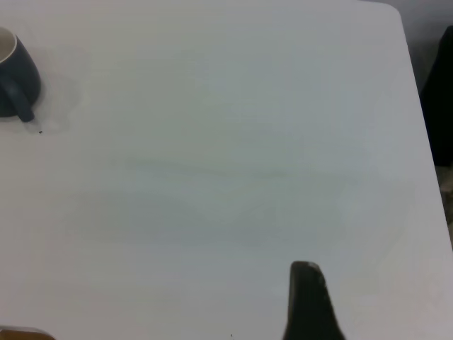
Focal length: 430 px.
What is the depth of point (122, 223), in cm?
49.2
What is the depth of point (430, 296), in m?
0.467
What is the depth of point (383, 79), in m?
0.629
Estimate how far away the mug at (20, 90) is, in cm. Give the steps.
Physical span ≈ 9.2 cm
Edges: (20, 42), (20, 118)
Span in pixels = 118 − 42 = 76 px
Distance = focal length × physical span ÷ span in pixels = 430 × 9.2 ÷ 76 = 52.1 cm
